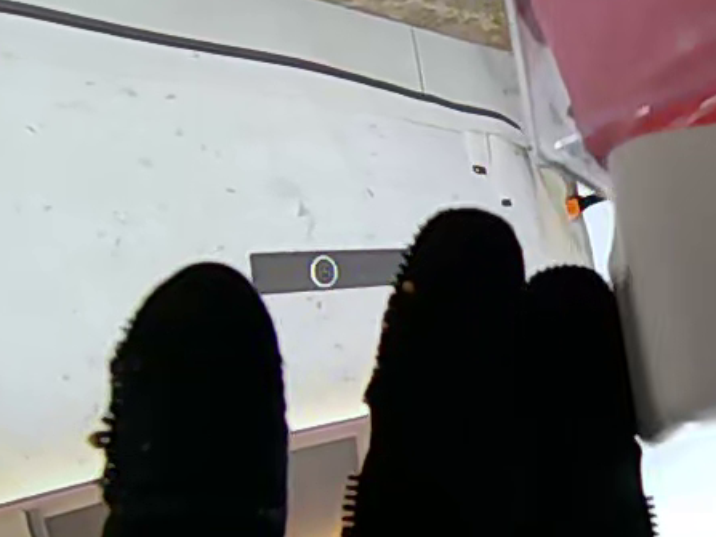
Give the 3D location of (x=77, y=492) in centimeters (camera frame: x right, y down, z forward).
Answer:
(-18.4, 15.6, 65.3)

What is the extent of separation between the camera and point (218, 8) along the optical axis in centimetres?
77.6

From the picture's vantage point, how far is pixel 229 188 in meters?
0.790

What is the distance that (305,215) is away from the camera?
83.8 centimetres

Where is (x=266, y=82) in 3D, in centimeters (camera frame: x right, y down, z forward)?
(-7.0, -15.9, 83.8)

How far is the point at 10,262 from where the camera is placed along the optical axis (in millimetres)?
661

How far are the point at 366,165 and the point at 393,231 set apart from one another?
6.8cm

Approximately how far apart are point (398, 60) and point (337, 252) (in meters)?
0.220

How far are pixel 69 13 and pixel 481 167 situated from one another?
469 millimetres

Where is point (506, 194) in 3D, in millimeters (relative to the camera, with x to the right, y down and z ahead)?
(181, -89, 1059)

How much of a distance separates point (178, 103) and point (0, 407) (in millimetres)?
276

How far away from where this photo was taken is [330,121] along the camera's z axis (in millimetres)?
885

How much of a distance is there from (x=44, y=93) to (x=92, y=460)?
0.258m

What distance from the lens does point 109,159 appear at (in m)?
0.723

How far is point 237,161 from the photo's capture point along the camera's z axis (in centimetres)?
80.1

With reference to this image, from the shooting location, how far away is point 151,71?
0.762m

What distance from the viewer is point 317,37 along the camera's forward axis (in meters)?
0.854
